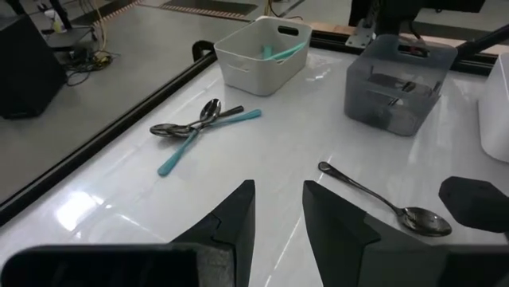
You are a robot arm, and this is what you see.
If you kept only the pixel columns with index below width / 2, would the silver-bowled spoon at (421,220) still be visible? no
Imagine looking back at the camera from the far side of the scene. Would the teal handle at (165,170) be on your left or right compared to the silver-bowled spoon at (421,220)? right
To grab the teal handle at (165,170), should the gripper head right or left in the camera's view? left
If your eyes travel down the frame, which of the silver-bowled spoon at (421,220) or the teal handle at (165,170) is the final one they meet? the silver-bowled spoon
